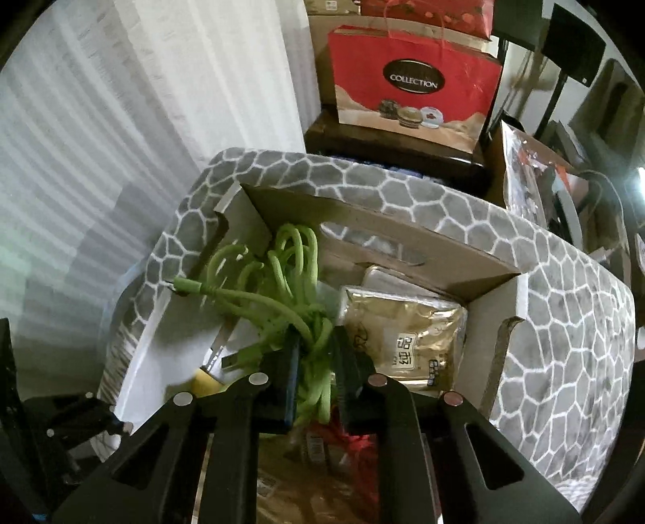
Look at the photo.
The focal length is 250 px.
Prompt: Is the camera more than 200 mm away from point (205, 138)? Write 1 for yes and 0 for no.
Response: 1

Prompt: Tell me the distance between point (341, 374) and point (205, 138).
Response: The vector from point (341, 374) to point (205, 138) has a length of 326 mm.

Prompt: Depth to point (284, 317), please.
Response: Seen from the camera, point (284, 317) lies at a depth of 118 mm.

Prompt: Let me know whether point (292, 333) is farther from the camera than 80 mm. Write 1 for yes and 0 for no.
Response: 1

